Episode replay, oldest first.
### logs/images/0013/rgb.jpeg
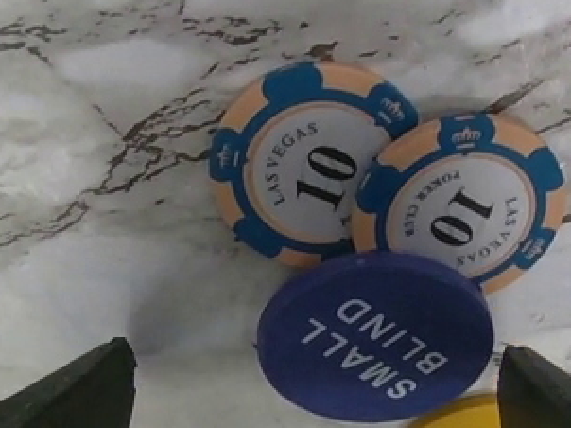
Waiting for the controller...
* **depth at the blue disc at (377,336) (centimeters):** 14.6
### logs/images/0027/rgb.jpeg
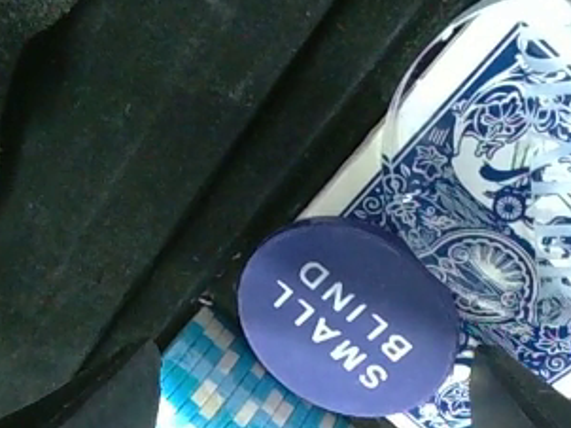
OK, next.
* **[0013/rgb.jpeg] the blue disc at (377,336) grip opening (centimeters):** 4.7
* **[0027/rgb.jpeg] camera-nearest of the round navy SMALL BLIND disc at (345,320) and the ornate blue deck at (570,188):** ornate blue deck
